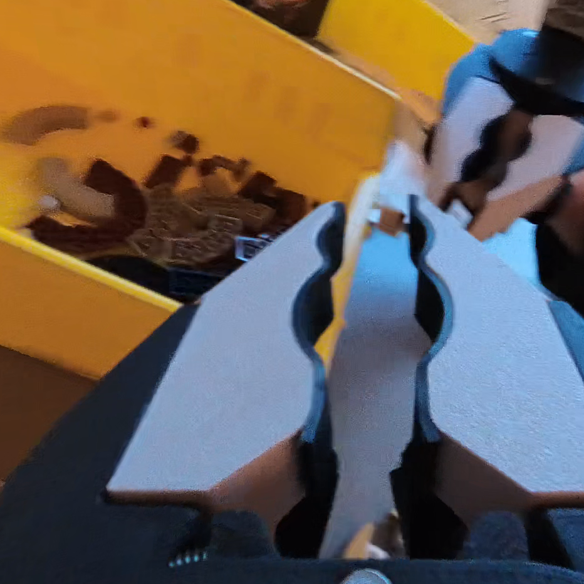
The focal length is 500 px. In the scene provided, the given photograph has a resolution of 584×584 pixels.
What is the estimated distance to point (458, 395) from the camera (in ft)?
0.24

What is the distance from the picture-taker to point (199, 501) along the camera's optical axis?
69 mm

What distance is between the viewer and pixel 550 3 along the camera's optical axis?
24.6 cm

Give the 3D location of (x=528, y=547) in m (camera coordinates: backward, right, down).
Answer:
(-0.061, 0.030, 0.031)

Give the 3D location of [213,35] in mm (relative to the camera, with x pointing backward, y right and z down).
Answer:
(-317, -45, -162)

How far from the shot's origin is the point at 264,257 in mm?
111

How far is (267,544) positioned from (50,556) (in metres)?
0.03

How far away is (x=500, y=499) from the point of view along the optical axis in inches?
2.51

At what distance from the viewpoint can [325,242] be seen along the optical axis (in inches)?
4.60

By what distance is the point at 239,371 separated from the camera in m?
0.09

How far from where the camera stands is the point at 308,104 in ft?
1.08

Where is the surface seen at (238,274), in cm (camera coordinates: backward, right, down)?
(-10.7, -0.9, -0.4)

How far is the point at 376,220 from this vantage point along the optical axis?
15.17 inches
